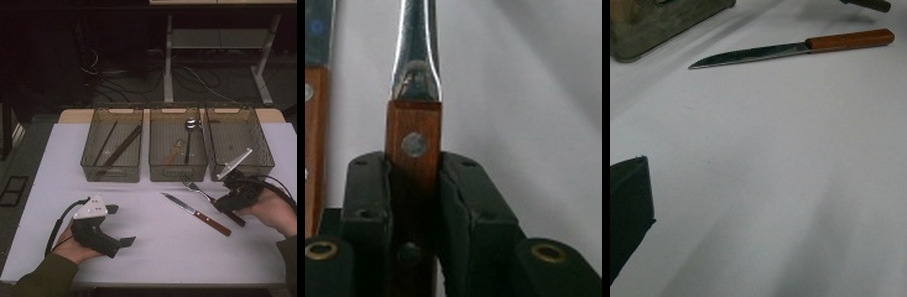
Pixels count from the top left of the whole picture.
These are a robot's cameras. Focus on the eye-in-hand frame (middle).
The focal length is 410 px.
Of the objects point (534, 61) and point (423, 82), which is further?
point (534, 61)

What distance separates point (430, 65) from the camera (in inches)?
3.29

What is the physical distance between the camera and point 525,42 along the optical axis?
0.475 feet

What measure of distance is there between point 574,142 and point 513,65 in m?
0.032

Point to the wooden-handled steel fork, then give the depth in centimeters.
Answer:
[415,70], 8.3 centimeters

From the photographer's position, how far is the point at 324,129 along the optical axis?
13.0 cm

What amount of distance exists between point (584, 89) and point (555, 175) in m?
0.029

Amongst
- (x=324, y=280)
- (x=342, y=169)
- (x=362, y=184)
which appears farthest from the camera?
(x=342, y=169)

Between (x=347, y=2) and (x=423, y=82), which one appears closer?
(x=423, y=82)

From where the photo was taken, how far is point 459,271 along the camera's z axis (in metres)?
0.074

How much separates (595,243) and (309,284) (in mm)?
103

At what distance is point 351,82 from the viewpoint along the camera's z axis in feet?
0.454

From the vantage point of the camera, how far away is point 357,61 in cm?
14.0

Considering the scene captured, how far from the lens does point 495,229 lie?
71 millimetres

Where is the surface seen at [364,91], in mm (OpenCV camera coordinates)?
(-30, -19, 138)

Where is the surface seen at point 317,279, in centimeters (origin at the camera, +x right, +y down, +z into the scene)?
(-2.0, 1.9, 5.8)

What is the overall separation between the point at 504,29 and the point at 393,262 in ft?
0.305

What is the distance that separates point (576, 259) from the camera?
0.226 feet
